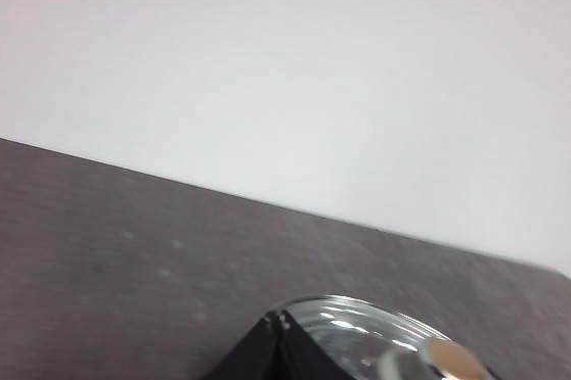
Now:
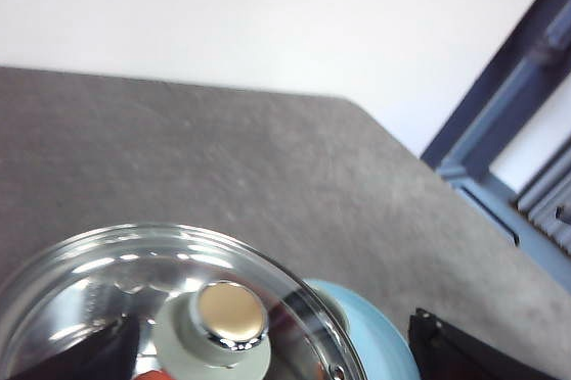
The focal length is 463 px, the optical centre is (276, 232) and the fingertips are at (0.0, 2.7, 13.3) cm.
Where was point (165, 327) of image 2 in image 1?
[391, 370]
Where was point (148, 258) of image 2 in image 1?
[374, 337]
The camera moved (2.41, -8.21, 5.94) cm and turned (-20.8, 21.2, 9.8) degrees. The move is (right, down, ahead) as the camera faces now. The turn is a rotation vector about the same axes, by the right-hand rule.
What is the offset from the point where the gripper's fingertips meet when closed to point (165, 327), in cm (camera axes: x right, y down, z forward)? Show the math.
Match in image 1: (391, 370)
Lens distortion: small
Corrected for the turn = (391, 370) rotated by (20.8, -21.2, -9.8) degrees = (221, 190)
Parallax in y = 190 - 327 = -137 px
Pixels from centre = 190 - 232 = -42 px
Depth = (focal length · move down - pixels from centre · move ahead) / parallax = (463 · (-8.21) - (-42) · 5.94) / (-137) = (-3801.23 - (-249.48)) / (-137) = -3551.75 / (-137) = 25.9 cm
Right of the camera = (x - centre x) · depth / focal length = (165 - 276) · 25.9 / 463 = -6.2 cm
Down from the camera = (y - centre y) · depth / focal length = (327 - 232) · 25.9 / 463 = 5.3 cm
From the fingertips = (right, down, depth) - fingertips = (-6.2, 5.3, 25.9) - (0.0, 2.7, 13.3) = (-6.2, 2.6, 12.6) cm
If I closed now, would that point be between the fingertips? no
